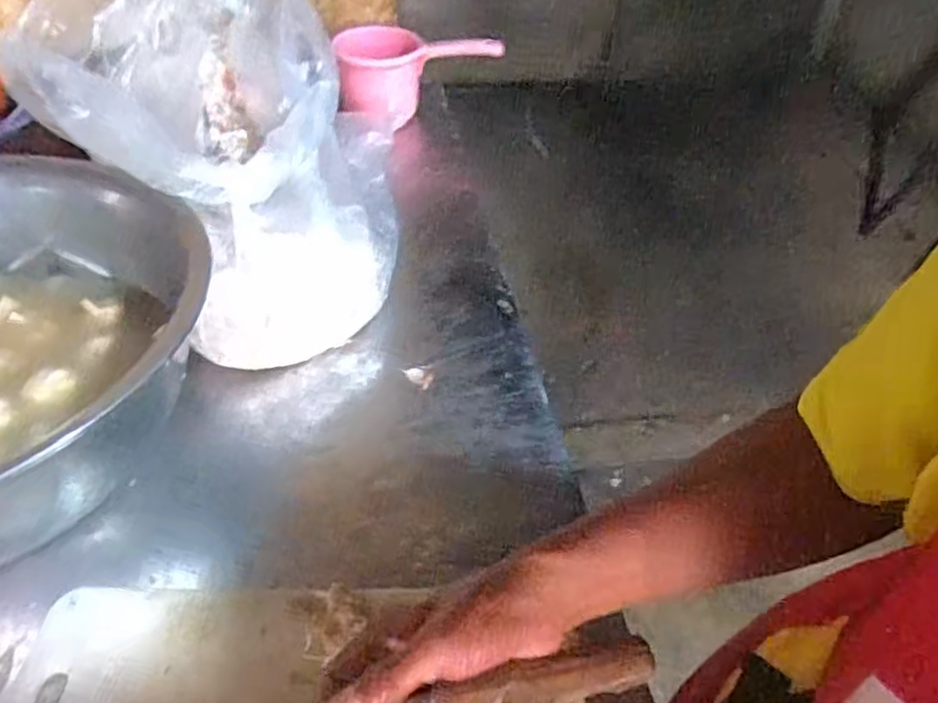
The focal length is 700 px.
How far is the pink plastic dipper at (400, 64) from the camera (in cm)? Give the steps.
Edge pixels: (333, 37), (501, 58)
Real span ≈ 26.5 cm
Span in the image = √((501 - 333)² + (58 - 37)²) = 169 px
Distance = focal length × real span / span in the image = 700 × 26.5 / 169 = 109.8 cm
